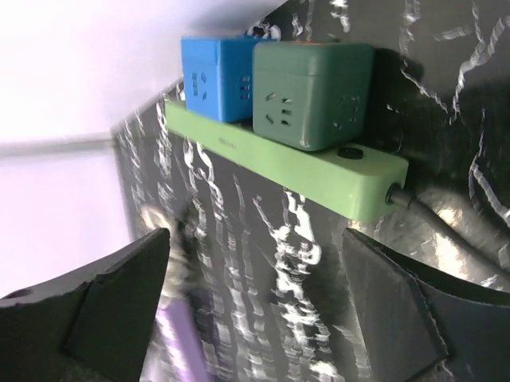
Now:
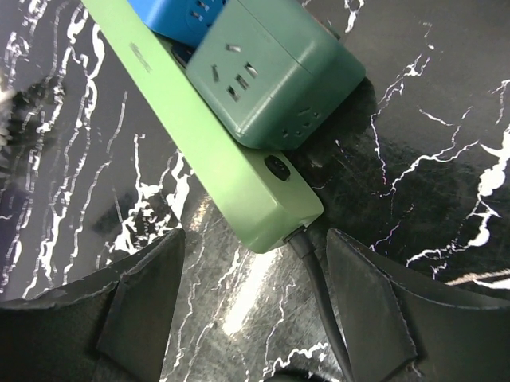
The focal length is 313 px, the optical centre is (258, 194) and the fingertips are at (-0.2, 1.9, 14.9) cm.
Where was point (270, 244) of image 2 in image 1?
[376, 209]
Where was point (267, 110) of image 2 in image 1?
[311, 117]
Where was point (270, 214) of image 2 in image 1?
[359, 186]
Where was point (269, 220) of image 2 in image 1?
[362, 191]
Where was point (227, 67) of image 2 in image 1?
[273, 110]
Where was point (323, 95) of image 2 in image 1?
[348, 83]
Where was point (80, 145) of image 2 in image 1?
[226, 231]
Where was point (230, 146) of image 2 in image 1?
[307, 158]
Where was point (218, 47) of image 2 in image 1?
[262, 102]
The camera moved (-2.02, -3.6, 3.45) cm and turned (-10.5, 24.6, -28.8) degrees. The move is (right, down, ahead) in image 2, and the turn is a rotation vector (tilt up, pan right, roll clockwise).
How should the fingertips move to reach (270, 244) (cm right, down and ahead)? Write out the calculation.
Same point in image 1: (376, 209)
Lens distortion: small
Corrected for the turn = (376, 209) rotated by (10.5, -24.6, 28.8) degrees = (235, 173)
Shift in y = 173 − 244 = -71 px
Pixels from centre = 173 − 194 = -21 px
Depth = (focal length × move down − pixels from centre × move ahead) / shift = (313 × (-3.6) − (-21) × 3.45) / (-71) = (-1126.8 − (-72.45)) / (-71) = -1054.35 / (-71) = 14.8 cm
Right of the camera = (x − centre x) × depth / focal length = (270 − 258) × 14.8 / 313 = 0.6 cm
Down from the camera = (y − centre y) × depth / focal length = (244 − 194) × 14.8 / 313 = 2.4 cm
From the fingertips = (right, down, depth) − fingertips = (0.6, 2.4, 14.8) − (-0.2, 1.9, 14.9) = (0.8, 0.5, -0.1) cm
Between the fingers? yes
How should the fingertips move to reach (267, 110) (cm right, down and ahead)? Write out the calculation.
Same point in image 1: (311, 117)
Lens distortion: small
Corrected for the turn = (311, 117) rotated by (10.5, -24.6, 28.8) degrees = (227, 58)
Shift in y = 58 − 110 = -52 px
Pixels from centre = 58 − 194 = -136 px
Depth = (focal length × move down − pixels from centre × move ahead) / shift = (313 × (-3.6) − (-136) × 3.45) / (-52) = (-1126.8 − (-469.2)) / (-52) = -657.6 / (-52) = 12.6 cm
Right of the camera = (x − centre x) × depth / focal length = (267 − 258) × 12.6 / 313 = 0.4 cm
Down from the camera = (y − centre y) × depth / focal length = (110 − 194) × 12.6 / 313 = -3.4 cm
From the fingertips = (right, down, depth) − fingertips = (0.4, -3.4, 12.6) − (-0.2, 1.9, 14.9) = (0.6, -5.3, -2.3) cm
Between the fingers? no
